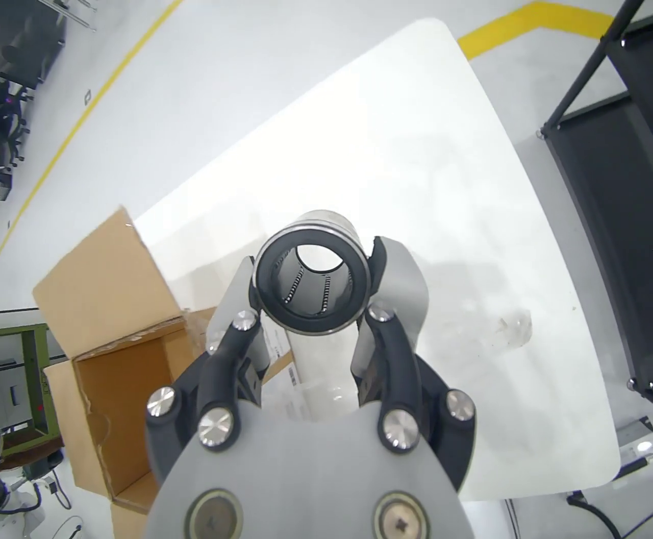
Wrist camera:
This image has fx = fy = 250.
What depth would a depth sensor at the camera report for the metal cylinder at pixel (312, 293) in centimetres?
13.2
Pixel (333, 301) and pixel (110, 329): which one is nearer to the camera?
pixel (333, 301)
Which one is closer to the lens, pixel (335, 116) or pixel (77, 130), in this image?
pixel (335, 116)
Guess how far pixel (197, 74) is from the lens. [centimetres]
141.0
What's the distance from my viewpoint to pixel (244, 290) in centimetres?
10.6
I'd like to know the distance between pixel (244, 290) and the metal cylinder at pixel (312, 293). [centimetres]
3.9
